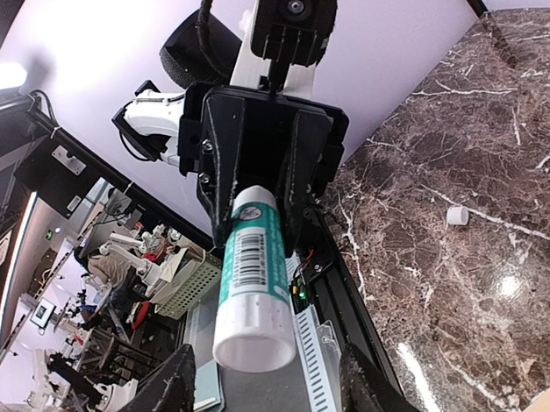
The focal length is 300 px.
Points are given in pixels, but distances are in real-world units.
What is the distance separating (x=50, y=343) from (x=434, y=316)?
3.622 meters

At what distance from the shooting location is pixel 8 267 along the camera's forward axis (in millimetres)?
3456

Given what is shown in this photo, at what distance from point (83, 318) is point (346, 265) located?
3.337 m

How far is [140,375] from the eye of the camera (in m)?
2.502

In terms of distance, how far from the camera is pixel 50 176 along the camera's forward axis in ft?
2.316

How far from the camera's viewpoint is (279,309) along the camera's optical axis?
8.3 cm

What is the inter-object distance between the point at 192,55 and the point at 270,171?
0.400ft

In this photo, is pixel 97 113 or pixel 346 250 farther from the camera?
pixel 97 113

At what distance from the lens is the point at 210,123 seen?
141 mm

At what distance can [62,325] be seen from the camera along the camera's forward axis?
2432 millimetres

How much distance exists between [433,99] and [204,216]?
62.6 cm

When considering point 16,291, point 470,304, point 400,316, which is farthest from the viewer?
point 16,291

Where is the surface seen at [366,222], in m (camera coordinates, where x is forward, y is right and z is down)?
(0.508, 0.159, 0.028)

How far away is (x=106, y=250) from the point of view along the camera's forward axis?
116.4 centimetres

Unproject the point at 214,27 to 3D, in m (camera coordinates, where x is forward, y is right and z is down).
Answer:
(0.212, -0.048, -0.145)

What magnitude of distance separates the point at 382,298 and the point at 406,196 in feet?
0.577

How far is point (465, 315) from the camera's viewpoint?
0.880ft

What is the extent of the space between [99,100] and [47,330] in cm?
314.6

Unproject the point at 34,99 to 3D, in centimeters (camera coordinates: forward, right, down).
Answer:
(55.9, -60.7, -27.1)

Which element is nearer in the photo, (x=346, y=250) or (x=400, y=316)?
(x=400, y=316)

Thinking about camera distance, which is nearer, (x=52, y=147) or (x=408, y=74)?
(x=408, y=74)

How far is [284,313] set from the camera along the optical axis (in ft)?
0.274

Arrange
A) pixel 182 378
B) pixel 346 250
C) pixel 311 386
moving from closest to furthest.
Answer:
pixel 182 378, pixel 311 386, pixel 346 250
